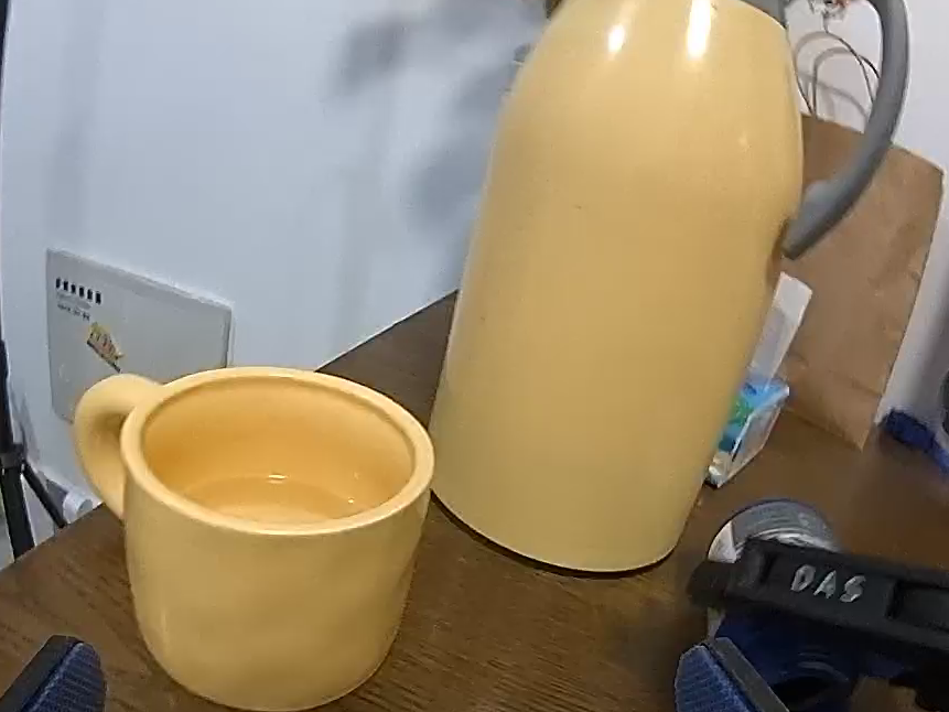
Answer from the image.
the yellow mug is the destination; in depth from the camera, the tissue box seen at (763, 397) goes closer
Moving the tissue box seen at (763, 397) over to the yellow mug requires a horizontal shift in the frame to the left.
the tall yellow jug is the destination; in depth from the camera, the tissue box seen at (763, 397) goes closer
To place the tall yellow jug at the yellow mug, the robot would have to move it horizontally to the left in the image.
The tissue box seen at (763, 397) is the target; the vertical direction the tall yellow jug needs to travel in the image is down.
